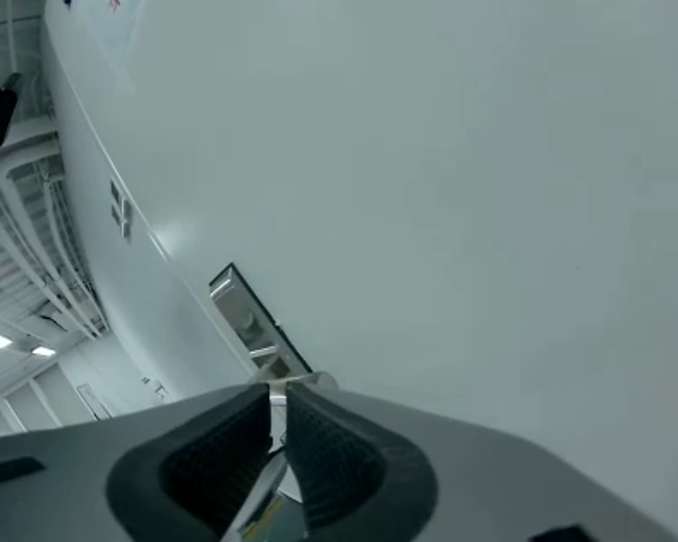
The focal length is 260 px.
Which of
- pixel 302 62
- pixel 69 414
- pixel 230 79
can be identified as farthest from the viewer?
pixel 69 414

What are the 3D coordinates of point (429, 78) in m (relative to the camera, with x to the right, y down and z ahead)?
(0.054, -0.102, 0.122)

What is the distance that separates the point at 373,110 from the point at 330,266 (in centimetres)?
12.2

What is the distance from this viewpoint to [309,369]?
0.301 metres

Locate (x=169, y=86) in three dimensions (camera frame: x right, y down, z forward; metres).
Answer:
(-0.180, -0.212, 0.210)

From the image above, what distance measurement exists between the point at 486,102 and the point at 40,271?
9.367 feet

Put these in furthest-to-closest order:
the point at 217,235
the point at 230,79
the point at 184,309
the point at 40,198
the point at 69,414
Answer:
the point at 69,414
the point at 40,198
the point at 184,309
the point at 217,235
the point at 230,79

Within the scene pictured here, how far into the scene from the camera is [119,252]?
0.696m

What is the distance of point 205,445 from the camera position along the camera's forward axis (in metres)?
0.059

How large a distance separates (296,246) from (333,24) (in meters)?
0.170

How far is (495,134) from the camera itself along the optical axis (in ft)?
0.400

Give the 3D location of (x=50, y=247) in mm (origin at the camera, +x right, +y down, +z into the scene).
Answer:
(-2237, -165, 1245)

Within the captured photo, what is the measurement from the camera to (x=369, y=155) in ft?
0.522

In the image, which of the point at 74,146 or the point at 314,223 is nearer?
the point at 314,223

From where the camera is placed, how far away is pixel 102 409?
9.945 ft

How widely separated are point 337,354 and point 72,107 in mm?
972

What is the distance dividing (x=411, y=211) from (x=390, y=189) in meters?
0.019

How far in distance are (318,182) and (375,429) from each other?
16.2cm

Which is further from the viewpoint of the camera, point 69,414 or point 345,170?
point 69,414

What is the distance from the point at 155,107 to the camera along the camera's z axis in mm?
235

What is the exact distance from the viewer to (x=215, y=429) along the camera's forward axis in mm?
65

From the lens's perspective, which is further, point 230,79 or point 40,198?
point 40,198

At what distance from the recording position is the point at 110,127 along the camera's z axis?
0.327 metres
